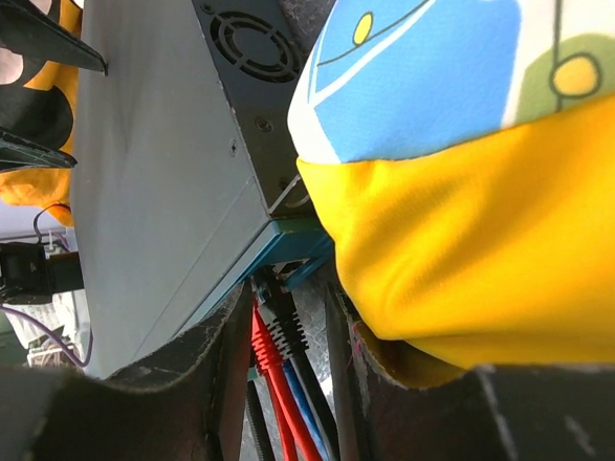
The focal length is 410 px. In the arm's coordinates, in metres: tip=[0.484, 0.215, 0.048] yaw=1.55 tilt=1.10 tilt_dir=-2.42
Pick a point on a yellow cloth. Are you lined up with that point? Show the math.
Yellow cloth: at (483, 250)
Where the gripper would land if lowered straight down: (289, 292)
Offset right in the image ~ 0.084 m
Offset up in the image ~ 0.031 m
Image right, in the arm's axes = (cos(yaw), sin(yaw)) = (cos(1.55), sin(1.55)) = (0.021, 1.000)
Image up, in the arm's axes = (-sin(yaw), cos(yaw)) = (-1.000, 0.021)
Move = offset right * image right + offset up * image up = 0.084 * (0.021, 1.000) + 0.031 * (-1.000, 0.021) = (-0.029, 0.085) m
New position = tip + move = (0.484, 0.215) + (-0.029, 0.085) = (0.455, 0.300) m
Length of the move = sqrt((-0.029)**2 + 0.085**2) = 0.090 m
Lined up (within 0.02 m)? 0.090 >= 0.02, so no
